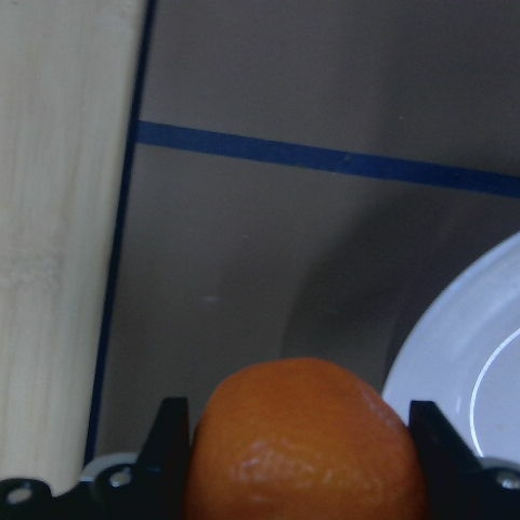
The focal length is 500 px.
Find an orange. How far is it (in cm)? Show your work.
Pixel: (298, 441)
Endpoints: (194, 438), (411, 438)
Apparent size = 411 - 194 = 217 px
True size: about 5.8 cm
Depth = focal length * true size / apparent size = 500 * 5.8 / 217 = 13.4 cm
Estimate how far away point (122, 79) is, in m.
0.207
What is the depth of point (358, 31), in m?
0.213
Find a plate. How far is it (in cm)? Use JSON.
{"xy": [495, 352], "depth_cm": 23.8}
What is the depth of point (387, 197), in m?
0.231
